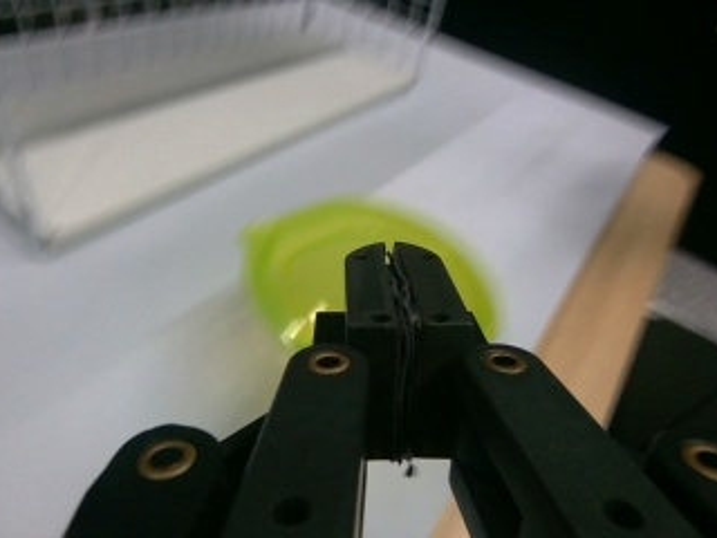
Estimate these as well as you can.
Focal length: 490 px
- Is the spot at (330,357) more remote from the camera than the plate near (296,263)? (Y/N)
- N.
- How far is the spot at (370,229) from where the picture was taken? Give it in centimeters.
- 23.3 centimeters.
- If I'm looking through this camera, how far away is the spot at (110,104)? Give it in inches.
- 13.9 inches.
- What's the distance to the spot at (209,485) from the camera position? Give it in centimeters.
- 5.2 centimeters.
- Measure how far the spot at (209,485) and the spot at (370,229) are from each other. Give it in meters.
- 0.187 meters.
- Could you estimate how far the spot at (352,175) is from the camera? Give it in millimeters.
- 373 millimeters.
